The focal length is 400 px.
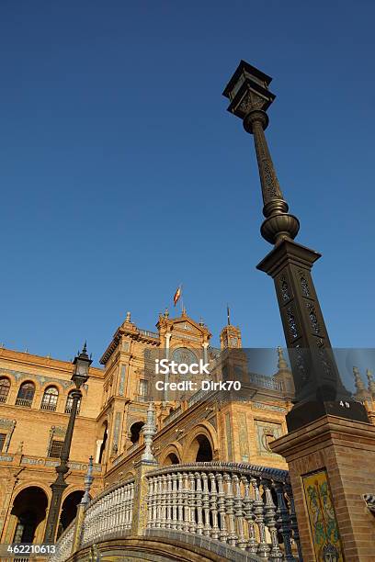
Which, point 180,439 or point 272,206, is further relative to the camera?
point 180,439

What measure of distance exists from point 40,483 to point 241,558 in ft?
87.9

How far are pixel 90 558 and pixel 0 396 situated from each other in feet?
90.4

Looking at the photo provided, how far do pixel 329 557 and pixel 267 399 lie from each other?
13.6m

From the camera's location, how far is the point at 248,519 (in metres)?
4.19

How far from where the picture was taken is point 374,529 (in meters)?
2.93

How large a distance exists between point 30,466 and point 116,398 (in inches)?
277

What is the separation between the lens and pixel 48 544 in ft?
36.7

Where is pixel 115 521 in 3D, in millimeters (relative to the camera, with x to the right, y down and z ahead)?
(-1456, 4851, 8039)

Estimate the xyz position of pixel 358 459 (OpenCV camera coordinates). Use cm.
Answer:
(141, 147, 327)

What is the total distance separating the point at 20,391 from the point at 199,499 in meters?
30.5

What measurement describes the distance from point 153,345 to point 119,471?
34.8 ft

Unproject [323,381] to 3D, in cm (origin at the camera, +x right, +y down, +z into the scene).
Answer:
(124, 92, 365)

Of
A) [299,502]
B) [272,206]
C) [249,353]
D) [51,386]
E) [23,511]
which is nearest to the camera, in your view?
[299,502]

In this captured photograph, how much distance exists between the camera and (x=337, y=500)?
9.88 ft

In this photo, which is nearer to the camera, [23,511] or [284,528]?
[284,528]

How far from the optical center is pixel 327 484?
315cm

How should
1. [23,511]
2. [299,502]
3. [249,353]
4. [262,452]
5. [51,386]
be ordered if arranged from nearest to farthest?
1. [299,502]
2. [262,452]
3. [249,353]
4. [23,511]
5. [51,386]

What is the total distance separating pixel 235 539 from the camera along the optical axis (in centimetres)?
424

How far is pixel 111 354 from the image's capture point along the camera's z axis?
1363 inches

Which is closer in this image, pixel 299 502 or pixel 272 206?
pixel 299 502

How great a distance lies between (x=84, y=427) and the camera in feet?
106

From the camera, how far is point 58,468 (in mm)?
11633
